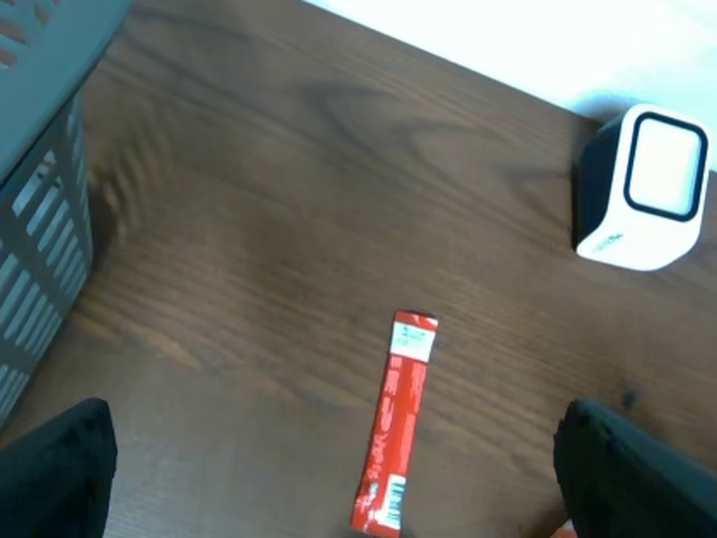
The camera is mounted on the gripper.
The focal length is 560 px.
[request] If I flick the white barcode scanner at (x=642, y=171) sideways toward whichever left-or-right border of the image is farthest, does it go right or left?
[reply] left
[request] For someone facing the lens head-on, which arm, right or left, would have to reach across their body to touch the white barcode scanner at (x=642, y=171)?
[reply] right
